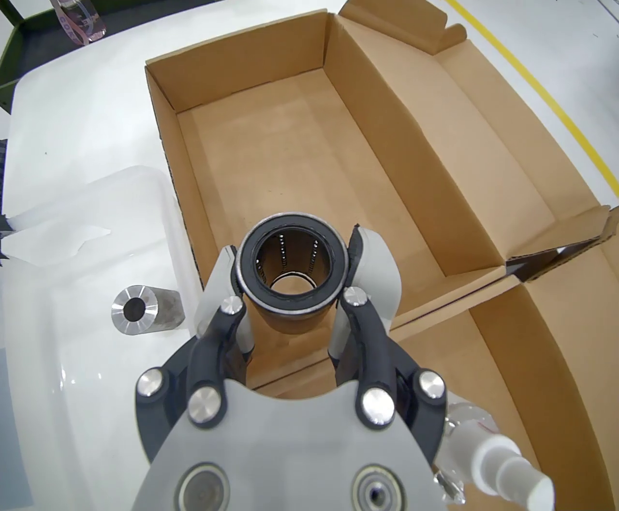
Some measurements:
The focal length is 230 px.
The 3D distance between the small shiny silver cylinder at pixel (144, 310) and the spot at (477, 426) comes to 22.1 centimetres.
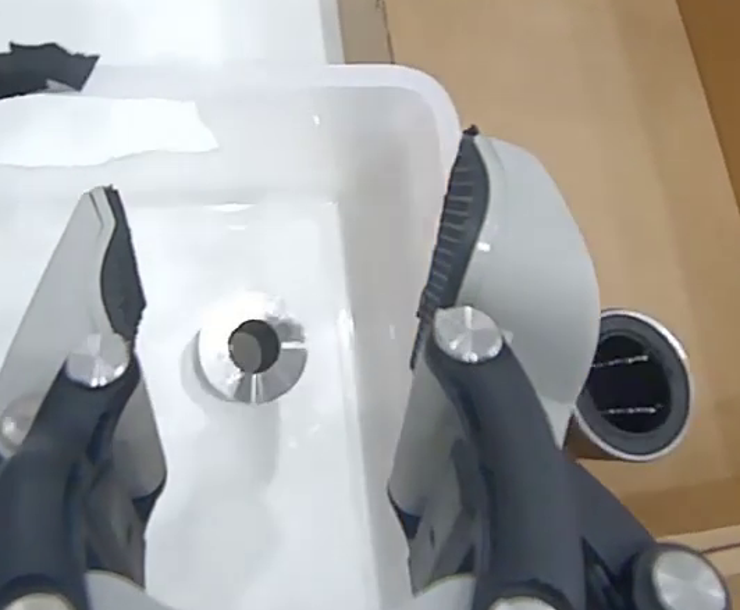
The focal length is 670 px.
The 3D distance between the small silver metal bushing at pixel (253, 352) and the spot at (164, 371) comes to 5.3 centimetres.
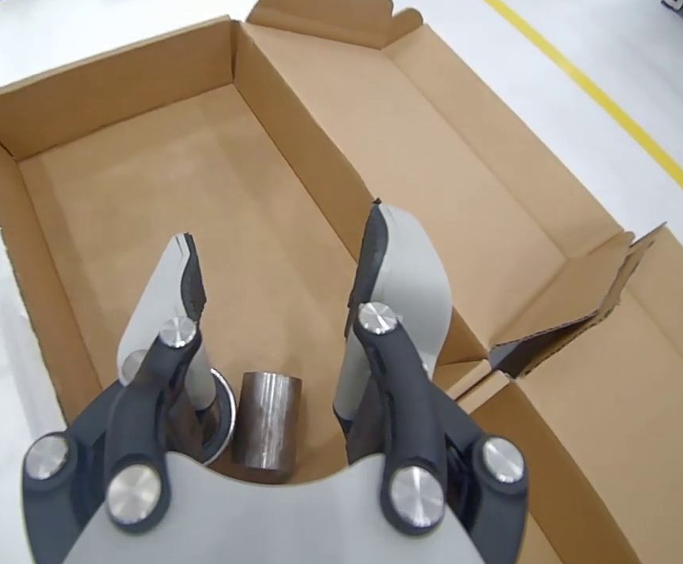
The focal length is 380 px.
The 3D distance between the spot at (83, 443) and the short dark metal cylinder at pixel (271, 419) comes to 15.5 centimetres.
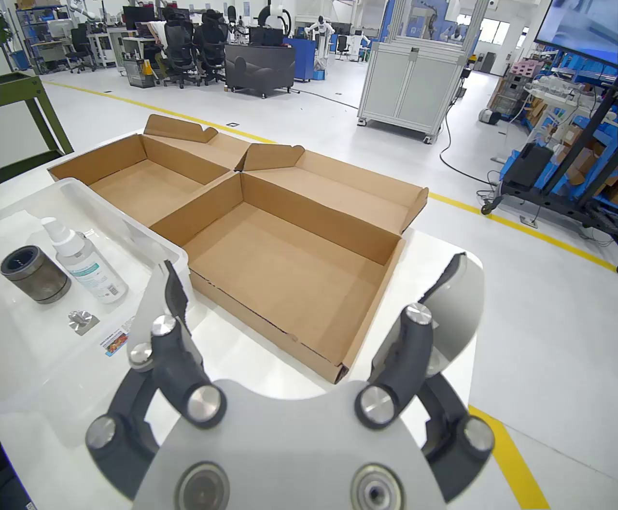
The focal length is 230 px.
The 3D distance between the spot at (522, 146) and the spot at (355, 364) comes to 384.3 centimetres.
